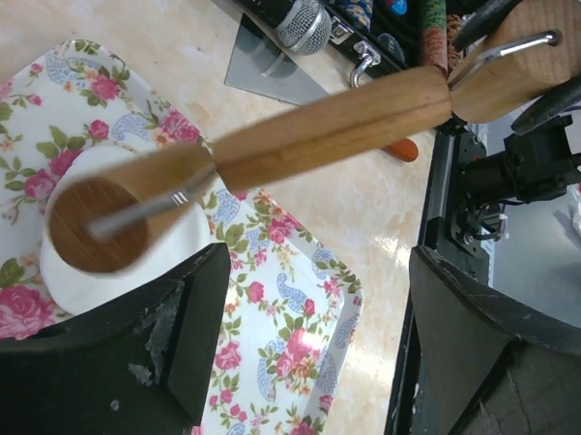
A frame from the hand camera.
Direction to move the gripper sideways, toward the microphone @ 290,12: left.
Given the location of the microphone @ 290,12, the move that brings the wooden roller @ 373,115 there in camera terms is 44 millimetres left, 140 millimetres up and 222 millimetres forward.
